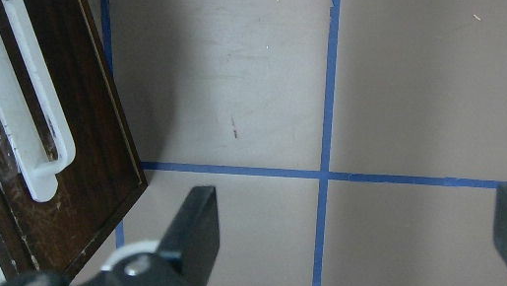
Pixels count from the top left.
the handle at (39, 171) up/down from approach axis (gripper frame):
Down 6.6 centimetres.
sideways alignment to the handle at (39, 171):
Left 22.8 centimetres.
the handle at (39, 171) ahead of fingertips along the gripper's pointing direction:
17.2 centimetres.
